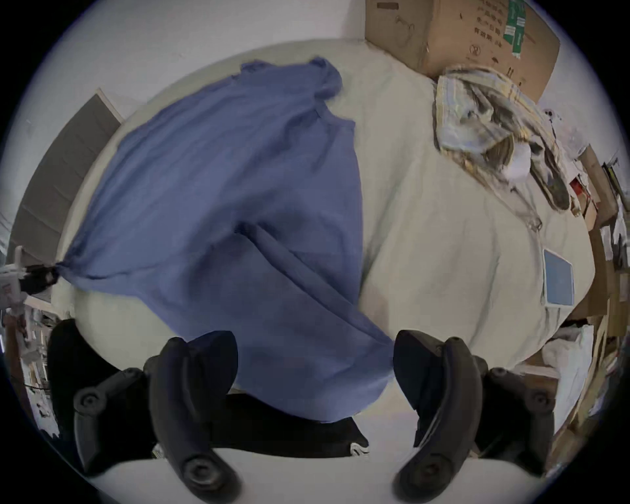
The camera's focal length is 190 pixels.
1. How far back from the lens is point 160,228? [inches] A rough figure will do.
8 inches
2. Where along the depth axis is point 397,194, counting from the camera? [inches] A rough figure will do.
7 inches
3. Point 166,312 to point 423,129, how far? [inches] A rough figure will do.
17 inches
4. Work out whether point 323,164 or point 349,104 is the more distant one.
point 349,104
